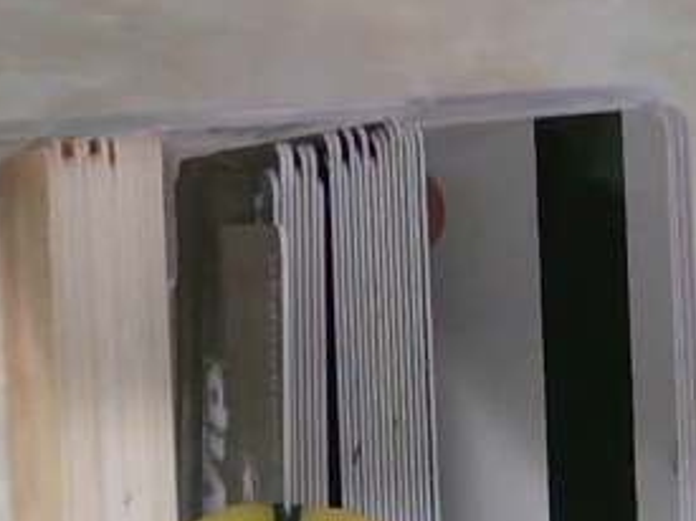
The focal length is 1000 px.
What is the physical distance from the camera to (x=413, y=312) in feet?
0.41

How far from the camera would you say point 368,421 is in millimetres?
126

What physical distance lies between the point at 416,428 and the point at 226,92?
89 millimetres

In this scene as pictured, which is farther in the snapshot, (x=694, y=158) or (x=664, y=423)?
(x=694, y=158)

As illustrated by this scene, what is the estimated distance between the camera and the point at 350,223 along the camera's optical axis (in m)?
0.12

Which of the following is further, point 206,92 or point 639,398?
point 206,92

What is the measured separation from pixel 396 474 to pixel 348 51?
0.306 ft

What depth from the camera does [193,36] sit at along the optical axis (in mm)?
190

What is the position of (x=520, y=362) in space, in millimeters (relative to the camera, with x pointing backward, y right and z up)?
(-132, 22, -13)

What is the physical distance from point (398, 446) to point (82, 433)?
0.04 m

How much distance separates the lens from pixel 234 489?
0.433 ft

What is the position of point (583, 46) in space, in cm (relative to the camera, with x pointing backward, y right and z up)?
(-19.4, 4.5, 4.2)

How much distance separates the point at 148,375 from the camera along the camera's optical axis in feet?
0.45

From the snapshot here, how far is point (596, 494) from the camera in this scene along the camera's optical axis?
133 mm

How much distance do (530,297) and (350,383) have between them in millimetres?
26

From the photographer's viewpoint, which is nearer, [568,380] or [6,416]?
[568,380]

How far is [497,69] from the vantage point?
193mm

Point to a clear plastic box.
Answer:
(310, 115)

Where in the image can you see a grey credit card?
(249, 342)
